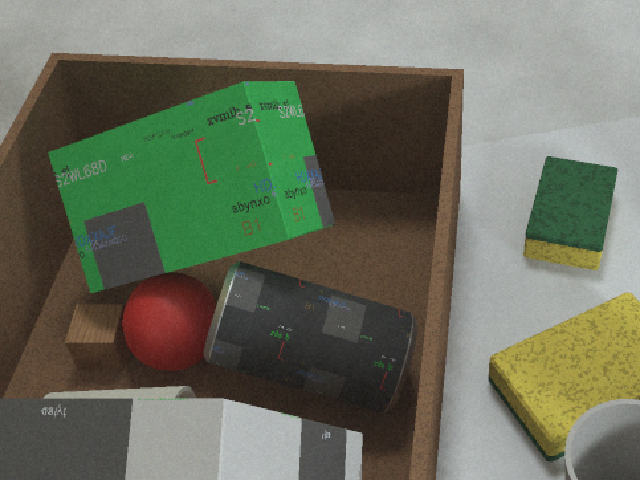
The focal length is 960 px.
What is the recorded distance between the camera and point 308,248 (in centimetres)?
72.7

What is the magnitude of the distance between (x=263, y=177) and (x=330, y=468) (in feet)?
0.652

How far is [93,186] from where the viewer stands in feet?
2.055

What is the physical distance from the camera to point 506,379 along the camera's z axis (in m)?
0.605

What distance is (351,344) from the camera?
0.577 m

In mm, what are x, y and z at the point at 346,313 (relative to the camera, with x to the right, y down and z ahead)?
(16, 45, 585)

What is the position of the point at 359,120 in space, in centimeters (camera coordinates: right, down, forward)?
(2.9, -8.8, 70.9)

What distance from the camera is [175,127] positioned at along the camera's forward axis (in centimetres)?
59.1

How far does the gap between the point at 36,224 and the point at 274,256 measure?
0.169 metres

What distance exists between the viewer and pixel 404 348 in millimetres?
581

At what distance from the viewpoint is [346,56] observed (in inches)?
34.99

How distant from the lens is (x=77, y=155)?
0.628m
